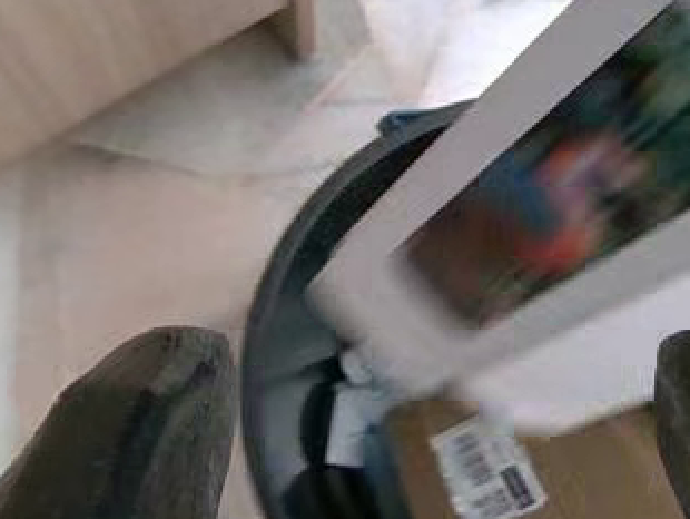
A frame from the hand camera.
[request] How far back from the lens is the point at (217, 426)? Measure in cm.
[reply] 9.5 cm
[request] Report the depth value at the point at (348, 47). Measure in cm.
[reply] 77.4 cm
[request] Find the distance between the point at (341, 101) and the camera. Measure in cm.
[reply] 76.0 cm
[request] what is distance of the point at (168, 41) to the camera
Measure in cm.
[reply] 63.1 cm
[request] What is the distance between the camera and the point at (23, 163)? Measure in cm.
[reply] 72.9 cm
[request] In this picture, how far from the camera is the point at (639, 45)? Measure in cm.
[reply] 23.4 cm
